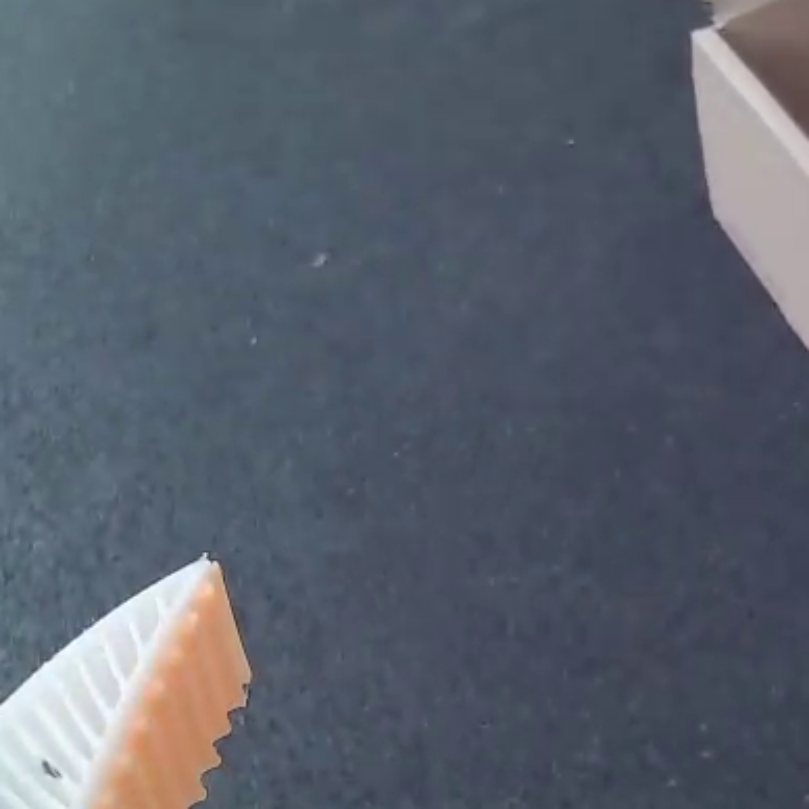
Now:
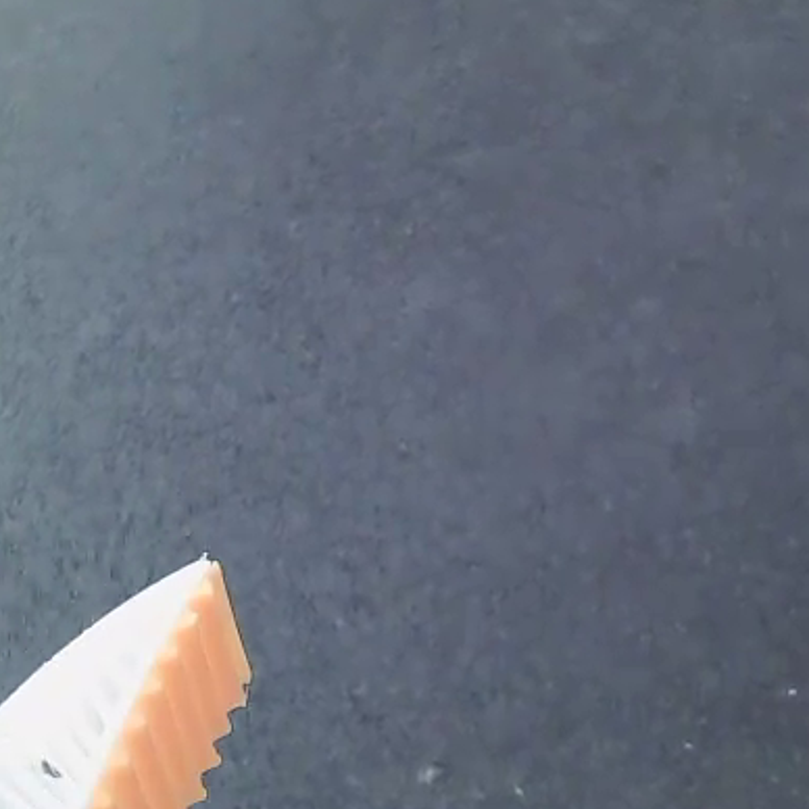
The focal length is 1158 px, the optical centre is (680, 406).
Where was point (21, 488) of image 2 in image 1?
[14, 204]
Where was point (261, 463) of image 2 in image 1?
[190, 121]
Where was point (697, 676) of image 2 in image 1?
[502, 147]
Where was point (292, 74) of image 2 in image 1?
out of view
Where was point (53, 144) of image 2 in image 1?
[18, 14]
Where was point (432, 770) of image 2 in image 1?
[322, 255]
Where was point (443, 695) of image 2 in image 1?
[326, 207]
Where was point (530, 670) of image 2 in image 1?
[386, 174]
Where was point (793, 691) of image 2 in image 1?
[572, 140]
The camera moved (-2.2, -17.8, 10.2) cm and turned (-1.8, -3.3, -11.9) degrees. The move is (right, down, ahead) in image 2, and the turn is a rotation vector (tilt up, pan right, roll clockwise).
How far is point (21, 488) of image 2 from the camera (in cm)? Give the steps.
Match in image 1: (14, 204)
Lens distortion: too large to triangulate
Estimated depth ~ 31.0 cm
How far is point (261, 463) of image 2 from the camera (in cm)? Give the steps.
Match in image 1: (190, 121)
Lens distortion: too large to triangulate
Estimated depth ~ 31.1 cm
